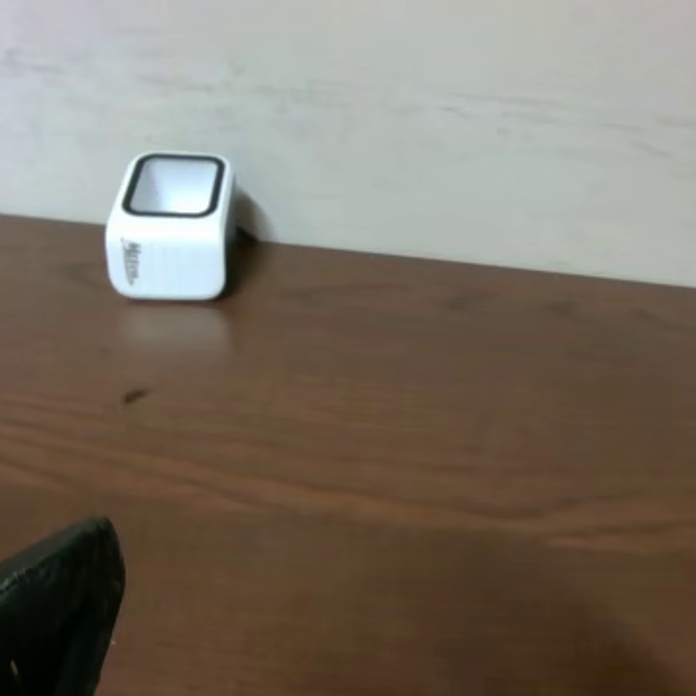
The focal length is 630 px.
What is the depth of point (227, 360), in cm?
43.7
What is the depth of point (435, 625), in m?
0.275
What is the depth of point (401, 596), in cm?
28.6
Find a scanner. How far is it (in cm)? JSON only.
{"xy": [169, 229], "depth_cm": 47.1}
